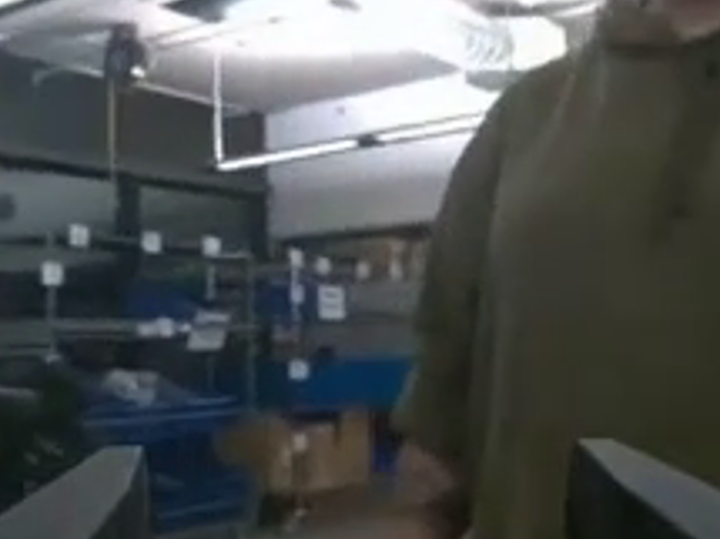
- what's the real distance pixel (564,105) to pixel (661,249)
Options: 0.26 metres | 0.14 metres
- 0.14 metres
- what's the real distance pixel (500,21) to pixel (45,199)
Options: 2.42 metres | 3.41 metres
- 2.42 metres
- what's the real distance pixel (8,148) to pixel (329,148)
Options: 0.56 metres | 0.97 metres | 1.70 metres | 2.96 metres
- 1.70 metres
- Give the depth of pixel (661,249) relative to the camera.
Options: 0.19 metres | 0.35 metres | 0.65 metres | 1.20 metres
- 0.65 metres
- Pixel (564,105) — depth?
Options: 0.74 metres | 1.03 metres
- 0.74 metres
